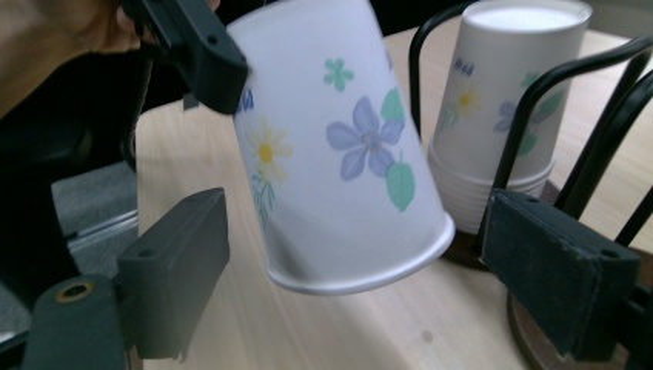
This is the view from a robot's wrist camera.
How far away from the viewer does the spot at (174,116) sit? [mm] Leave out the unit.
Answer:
409
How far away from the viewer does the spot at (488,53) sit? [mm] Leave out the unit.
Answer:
152
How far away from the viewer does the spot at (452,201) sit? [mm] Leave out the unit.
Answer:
207
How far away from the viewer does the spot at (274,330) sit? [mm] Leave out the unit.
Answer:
195
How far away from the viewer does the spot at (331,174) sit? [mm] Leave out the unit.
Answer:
80
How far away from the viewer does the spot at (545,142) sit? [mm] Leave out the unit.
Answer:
173
